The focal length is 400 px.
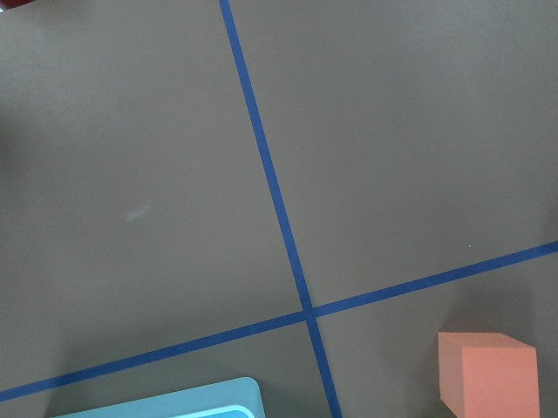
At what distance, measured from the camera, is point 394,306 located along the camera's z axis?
396mm

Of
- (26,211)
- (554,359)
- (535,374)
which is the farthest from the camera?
(26,211)

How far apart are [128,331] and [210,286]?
94 millimetres

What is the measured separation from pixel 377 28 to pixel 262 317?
1.049ft

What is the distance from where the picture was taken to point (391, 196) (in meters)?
0.405

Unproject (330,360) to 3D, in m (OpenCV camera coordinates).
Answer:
(0.050, 0.146, 0.395)

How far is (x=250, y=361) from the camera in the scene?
1.307 ft

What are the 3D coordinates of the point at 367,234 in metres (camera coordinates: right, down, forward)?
(0.088, 0.024, 0.403)

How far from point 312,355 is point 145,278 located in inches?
7.26

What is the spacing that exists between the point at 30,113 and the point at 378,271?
1.313 feet

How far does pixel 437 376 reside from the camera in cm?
38.9

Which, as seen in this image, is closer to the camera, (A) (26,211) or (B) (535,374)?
(B) (535,374)

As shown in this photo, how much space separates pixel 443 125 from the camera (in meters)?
0.409

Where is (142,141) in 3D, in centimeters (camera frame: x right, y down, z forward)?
(-14.2, -7.2, 42.2)

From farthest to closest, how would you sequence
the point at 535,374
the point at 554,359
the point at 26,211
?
the point at 26,211, the point at 554,359, the point at 535,374

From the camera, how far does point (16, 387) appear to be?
40.6 cm

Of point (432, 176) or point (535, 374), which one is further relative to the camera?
point (432, 176)

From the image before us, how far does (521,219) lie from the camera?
39.8 cm

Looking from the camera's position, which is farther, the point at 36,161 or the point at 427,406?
the point at 36,161

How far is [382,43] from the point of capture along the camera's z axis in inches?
16.49

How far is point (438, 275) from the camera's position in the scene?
1.302ft

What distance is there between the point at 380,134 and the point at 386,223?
0.091 meters

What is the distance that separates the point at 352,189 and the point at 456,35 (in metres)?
0.193
